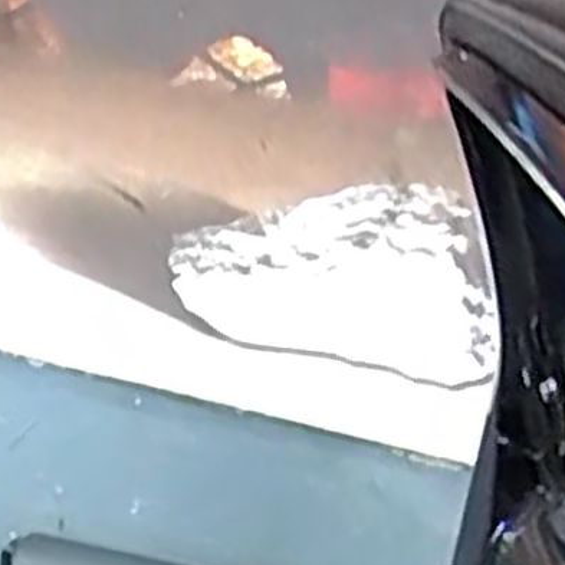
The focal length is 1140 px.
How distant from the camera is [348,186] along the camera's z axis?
3.686 ft

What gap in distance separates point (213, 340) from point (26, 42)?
37.3cm

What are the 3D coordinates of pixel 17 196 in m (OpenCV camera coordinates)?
(-0.285, -0.093, 1.213)

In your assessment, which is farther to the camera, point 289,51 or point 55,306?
point 55,306

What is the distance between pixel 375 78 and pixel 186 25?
20.7cm

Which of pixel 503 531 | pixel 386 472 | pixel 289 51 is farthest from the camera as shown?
pixel 386 472

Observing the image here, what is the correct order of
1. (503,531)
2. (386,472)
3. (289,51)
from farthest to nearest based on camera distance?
(386,472), (289,51), (503,531)

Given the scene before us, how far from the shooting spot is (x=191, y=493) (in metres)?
1.28

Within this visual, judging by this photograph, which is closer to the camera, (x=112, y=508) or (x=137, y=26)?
(x=137, y=26)

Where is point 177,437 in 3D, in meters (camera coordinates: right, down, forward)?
(-0.117, 0.173, 1.271)

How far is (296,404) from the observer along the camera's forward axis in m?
1.22

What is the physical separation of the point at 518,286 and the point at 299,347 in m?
0.64

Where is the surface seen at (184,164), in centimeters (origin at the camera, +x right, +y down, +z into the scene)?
(-10.1, -12.2, 117.5)

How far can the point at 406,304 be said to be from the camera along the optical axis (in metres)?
1.16

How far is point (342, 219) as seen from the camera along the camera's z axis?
1.15 metres

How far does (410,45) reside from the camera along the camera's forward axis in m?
1.03

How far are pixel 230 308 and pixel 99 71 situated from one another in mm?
285

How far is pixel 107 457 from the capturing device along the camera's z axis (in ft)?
4.27

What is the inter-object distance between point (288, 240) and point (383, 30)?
0.24 metres

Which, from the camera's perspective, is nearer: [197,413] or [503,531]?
[503,531]

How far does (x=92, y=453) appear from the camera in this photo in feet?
4.28

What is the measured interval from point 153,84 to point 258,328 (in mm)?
279

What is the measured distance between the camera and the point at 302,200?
1145 millimetres
